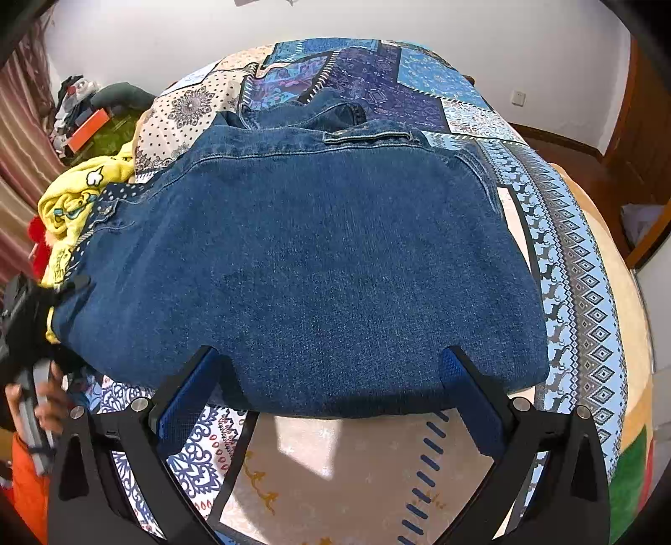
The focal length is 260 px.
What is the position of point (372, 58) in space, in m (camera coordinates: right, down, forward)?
(0.082, -0.395, 0.339)

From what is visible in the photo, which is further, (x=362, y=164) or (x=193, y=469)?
(x=362, y=164)

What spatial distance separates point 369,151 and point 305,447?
0.649ft

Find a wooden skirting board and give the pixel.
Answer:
(554, 141)

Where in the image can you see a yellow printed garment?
(80,201)

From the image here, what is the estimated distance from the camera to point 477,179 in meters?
0.159

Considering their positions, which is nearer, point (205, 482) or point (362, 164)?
point (205, 482)

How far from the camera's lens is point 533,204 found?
6.61 inches

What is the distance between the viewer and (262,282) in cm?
13.4

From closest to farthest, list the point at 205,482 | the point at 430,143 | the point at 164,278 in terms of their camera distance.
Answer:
the point at 205,482
the point at 164,278
the point at 430,143

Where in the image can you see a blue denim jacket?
[319,260]

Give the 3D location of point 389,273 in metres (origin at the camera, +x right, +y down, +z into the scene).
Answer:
(0.032, -0.002, 0.130)

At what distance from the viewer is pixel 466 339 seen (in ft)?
0.358

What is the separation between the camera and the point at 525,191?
0.179m

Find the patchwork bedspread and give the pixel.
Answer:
(579,268)

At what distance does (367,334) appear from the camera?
0.116m

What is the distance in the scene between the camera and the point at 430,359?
10.7 centimetres

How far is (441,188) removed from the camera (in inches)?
6.19

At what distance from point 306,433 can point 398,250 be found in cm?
10.9

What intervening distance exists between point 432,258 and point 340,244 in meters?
0.051

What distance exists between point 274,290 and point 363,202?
7.6 centimetres
